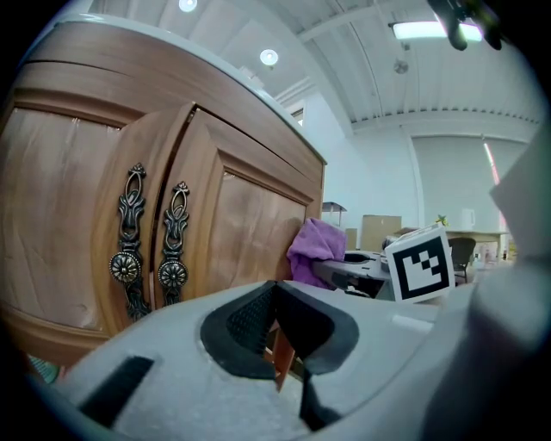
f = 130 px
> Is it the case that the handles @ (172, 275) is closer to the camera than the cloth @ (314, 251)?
Yes.
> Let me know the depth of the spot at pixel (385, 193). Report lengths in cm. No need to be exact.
174 centimetres.
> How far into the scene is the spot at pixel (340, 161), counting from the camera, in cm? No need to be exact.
231 centimetres.
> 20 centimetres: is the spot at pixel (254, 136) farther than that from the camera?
No.
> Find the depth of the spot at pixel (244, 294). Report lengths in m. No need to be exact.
0.08 metres.
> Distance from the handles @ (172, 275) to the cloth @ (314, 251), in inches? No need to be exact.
7 inches.
